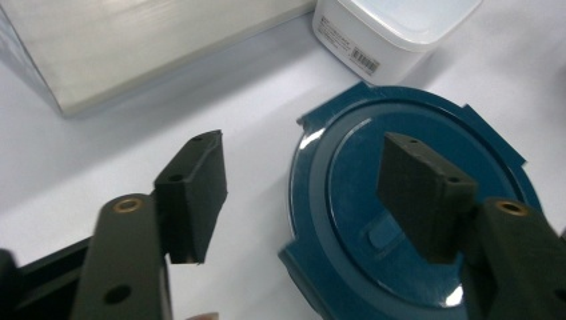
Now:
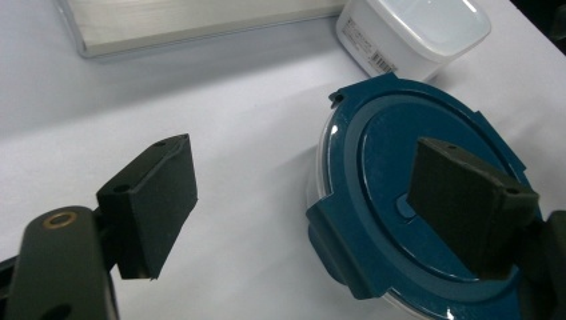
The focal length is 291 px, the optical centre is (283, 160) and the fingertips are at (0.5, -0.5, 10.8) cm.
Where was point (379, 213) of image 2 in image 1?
[349, 249]
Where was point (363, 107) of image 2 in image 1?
[331, 128]
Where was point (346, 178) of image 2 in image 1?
[312, 216]
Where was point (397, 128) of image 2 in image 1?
[369, 146]
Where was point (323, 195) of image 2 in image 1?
[293, 235]
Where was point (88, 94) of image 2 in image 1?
[73, 152]
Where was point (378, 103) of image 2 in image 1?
[348, 120]
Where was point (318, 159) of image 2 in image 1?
[287, 195]
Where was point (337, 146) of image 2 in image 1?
[301, 181]
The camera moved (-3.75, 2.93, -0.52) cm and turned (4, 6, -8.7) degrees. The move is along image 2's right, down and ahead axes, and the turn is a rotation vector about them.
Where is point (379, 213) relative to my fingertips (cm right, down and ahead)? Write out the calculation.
Same point in image 1: (349, 249)
Lens distortion: small
Without the rotation = (349, 249) rotated by (-4, -6, 8.7) degrees = (303, 277)
Parallax in x = 303 - 379 = -76 px
Pixels from centre = 303 - 283 = 20 px
Depth = (focal length * move right - pixels from centre * move ahead) / parallax = (291 * (-3.75) - 20 * (-0.52)) / (-76) = (-1091.25 - (-10.4)) / (-76) = -1080.85 / (-76) = 14.2 cm
Right of the camera = (x - centre x) * depth / focal length = (379 - 283) * 14.2 / 291 = 4.7 cm
Down from the camera = (y - centre y) * depth / focal length = (213 - 160) * 14.2 / 291 = 2.6 cm
From the fingertips = (right, down, depth) - fingertips = (4.7, 2.6, 14.2) - (0.5, -0.5, 10.8) = (4.2, 3.1, 3.4) cm
Between the fingers? no
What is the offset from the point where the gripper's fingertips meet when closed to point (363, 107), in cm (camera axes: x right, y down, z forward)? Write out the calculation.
Same point in image 1: (331, 128)
Lens distortion: small
Without the rotation = (331, 128) rotated by (-4, -6, 8.7) degrees = (303, 154)
Parallax in x = 303 - 363 = -60 px
Pixels from centre = 303 - 283 = 20 px
Depth = (focal length * move right - pixels from centre * move ahead) / parallax = (291 * (-3.75) - 20 * (-0.52)) / (-60) = (-1091.25 - (-10.4)) / (-60) = -1080.85 / (-60) = 18.0 cm
Right of the camera = (x - centre x) * depth / focal length = (363 - 283) * 18.0 / 291 = 4.9 cm
Down from the camera = (y - centre y) * depth / focal length = (107 - 160) * 18.0 / 291 = -3.3 cm
From the fingertips = (right, down, depth) - fingertips = (4.9, -3.3, 18.0) - (0.5, -0.5, 10.8) = (4.4, -2.8, 7.2) cm
Between the fingers? no
